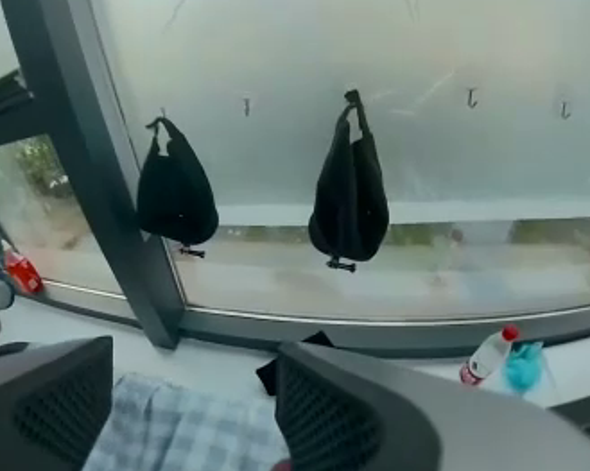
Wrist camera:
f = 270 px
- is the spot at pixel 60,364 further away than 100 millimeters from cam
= nope
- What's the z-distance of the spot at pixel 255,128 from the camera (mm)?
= 416
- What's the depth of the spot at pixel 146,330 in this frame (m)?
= 0.621
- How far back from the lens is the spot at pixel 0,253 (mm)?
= 671
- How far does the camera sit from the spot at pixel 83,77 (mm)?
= 282
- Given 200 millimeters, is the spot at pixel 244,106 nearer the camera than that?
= nope
